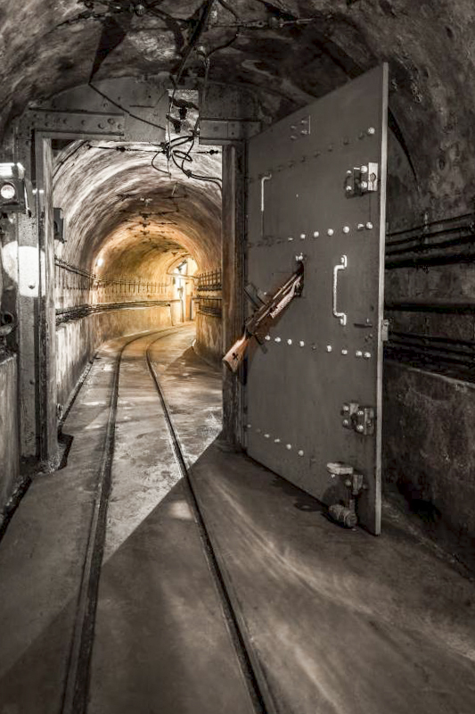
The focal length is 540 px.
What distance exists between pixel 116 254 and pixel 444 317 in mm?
17979

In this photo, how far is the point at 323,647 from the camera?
9.39 ft

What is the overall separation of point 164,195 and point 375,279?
9981 mm

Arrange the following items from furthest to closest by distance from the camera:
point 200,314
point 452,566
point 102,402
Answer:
point 200,314
point 102,402
point 452,566

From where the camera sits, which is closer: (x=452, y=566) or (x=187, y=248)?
(x=452, y=566)

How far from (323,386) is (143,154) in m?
6.33

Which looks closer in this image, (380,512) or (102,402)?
(380,512)

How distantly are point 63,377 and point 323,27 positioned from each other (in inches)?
266

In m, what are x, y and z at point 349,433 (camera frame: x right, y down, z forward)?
(0.91, 0.61, 4.39)

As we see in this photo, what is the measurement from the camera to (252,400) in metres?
6.04

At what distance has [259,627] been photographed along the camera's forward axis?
3031 mm

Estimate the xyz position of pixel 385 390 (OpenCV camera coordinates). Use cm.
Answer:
(135, 31, 498)

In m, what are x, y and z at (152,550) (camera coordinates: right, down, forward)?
(-0.62, 1.42, 4.01)

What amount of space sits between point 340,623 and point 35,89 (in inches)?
212

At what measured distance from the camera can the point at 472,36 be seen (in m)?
3.36

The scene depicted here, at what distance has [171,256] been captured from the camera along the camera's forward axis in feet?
91.8

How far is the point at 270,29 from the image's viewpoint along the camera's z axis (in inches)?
187

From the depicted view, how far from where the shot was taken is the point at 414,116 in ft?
14.1

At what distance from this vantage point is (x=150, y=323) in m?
28.9

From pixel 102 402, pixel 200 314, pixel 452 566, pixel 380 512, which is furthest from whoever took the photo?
pixel 200 314

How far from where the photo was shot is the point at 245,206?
6.41m

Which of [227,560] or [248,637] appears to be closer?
[248,637]

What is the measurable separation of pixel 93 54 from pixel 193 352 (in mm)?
13132
